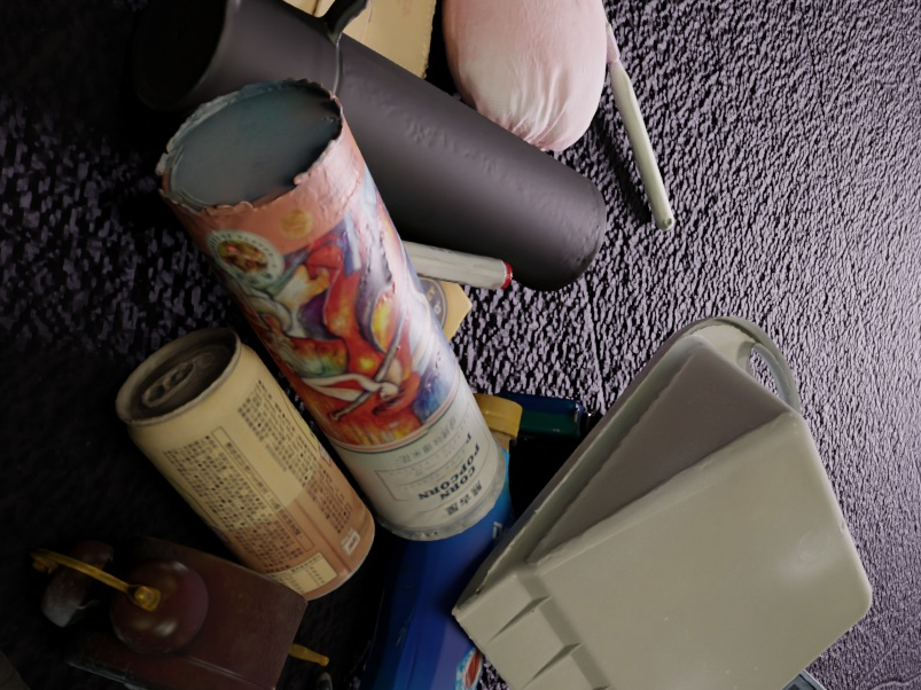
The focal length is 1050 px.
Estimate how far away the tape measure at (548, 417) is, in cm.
59.5
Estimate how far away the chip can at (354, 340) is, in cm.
43.9
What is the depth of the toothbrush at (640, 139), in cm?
66.1
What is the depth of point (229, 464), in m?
0.41
